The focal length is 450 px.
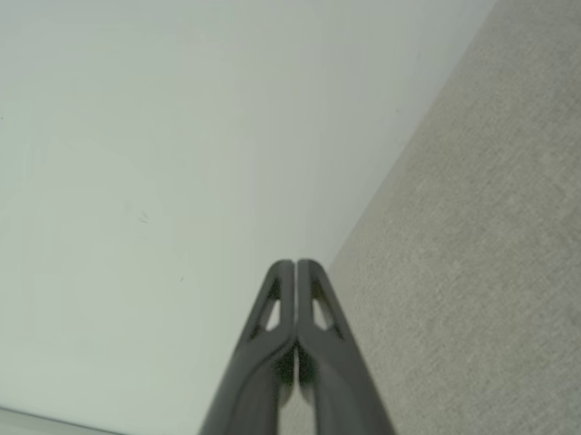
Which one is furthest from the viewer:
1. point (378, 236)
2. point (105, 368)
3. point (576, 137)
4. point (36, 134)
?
point (105, 368)

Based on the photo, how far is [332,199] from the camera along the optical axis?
68.9cm

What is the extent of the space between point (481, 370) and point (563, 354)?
0.046m

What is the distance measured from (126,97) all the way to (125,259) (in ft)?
0.944

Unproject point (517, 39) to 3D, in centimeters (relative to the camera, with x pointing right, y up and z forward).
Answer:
(15.1, 11.9, 30.2)

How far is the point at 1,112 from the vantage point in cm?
63.3

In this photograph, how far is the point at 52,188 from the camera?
2.284ft

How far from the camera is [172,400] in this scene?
98.2cm

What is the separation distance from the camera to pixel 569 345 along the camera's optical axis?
178 millimetres

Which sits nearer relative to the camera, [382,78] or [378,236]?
[378,236]

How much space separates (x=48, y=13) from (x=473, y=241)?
0.577 meters

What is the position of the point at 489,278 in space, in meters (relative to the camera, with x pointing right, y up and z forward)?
(0.106, -0.032, 0.235)

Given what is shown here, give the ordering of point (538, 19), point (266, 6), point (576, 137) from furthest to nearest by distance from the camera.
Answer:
point (266, 6) > point (538, 19) > point (576, 137)

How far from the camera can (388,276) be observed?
342 millimetres

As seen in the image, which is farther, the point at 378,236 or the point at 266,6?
the point at 266,6

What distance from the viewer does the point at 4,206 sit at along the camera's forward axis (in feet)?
2.346

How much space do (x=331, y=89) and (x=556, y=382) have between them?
491 millimetres

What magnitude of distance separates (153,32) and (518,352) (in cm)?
55.0

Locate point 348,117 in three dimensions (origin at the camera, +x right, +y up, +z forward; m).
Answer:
(0.079, 0.137, 0.620)

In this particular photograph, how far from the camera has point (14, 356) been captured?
915 mm

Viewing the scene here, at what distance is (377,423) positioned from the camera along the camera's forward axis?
0.062 meters

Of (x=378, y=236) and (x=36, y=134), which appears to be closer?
(x=378, y=236)

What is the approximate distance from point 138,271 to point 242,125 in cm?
33.4
